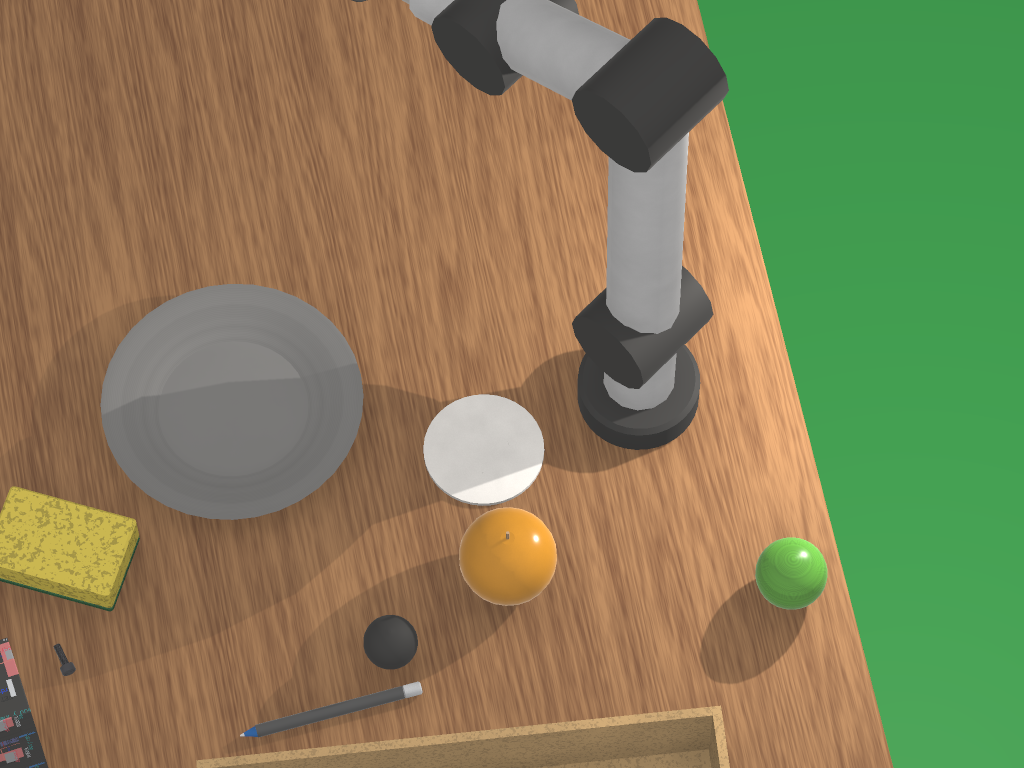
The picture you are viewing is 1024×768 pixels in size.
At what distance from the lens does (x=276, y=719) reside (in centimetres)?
300.5

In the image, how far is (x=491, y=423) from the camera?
122.92 inches

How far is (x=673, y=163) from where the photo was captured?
2.752 metres

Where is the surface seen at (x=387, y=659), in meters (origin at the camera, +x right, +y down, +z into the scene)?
(-0.097, 0.214, 3.002)

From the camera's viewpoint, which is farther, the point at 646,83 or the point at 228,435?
the point at 228,435

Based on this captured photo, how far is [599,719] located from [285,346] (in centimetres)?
43.8

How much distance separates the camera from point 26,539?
3045mm

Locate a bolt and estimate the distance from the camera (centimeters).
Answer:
(66, 665), 302.2 centimeters

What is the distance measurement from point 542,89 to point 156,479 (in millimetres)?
483

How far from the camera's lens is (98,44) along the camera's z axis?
10.781 feet

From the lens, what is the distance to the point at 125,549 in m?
3.042

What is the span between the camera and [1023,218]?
4064mm

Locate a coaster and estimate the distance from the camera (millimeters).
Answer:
(483, 450), 3111 millimeters

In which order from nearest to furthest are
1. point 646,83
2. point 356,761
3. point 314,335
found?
point 646,83
point 356,761
point 314,335

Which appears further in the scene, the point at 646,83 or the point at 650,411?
the point at 650,411

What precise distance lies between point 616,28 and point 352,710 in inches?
25.99

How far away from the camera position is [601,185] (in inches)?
126.92

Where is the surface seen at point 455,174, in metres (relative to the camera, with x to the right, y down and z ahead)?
(-0.047, -0.175, 3.229)

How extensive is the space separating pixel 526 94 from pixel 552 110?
2.7cm
